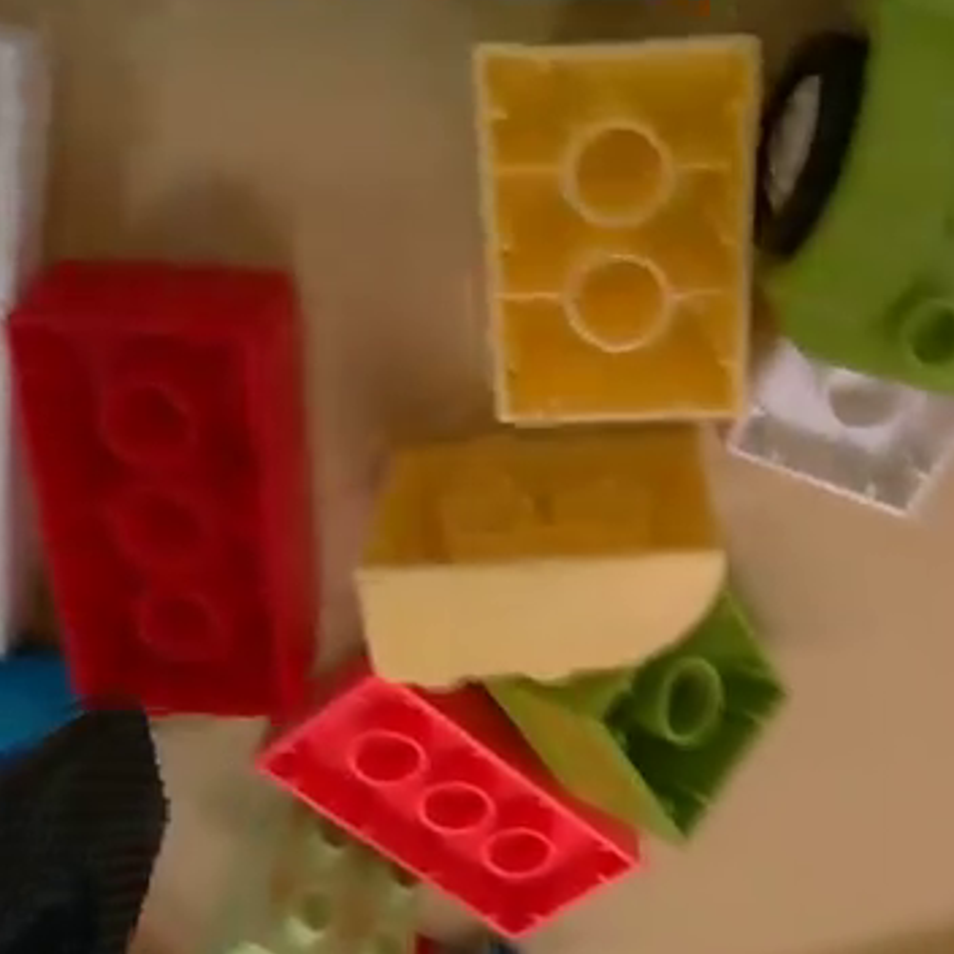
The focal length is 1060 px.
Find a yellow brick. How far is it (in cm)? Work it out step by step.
Location: (619, 318)
Edge pixels: (616, 43), (623, 420)
Span in pixels = √((623 − 616)² + (420 − 43)²) = 377 px
Physical span ≈ 4.8 cm
Depth = focal length × physical span ÷ span in pixels = 1060 × 4.8 ÷ 377 = 13.5 cm
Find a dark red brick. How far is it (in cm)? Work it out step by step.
Location: (163, 489)
Edge pixels: (149, 265), (184, 714)
Span in pixels = √((184 − 149)² + (714 − 265)²) = 450 px
Physical span ≈ 6.7 cm
Depth = focal length × physical span ÷ span in pixels = 1060 × 6.7 ÷ 450 = 15.8 cm
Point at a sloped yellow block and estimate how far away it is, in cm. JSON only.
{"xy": [546, 562], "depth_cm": 14.2}
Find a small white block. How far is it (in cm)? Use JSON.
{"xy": [852, 426], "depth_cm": 15.7}
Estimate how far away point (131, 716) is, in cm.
9.1
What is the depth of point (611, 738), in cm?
16.6
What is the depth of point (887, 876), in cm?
21.8
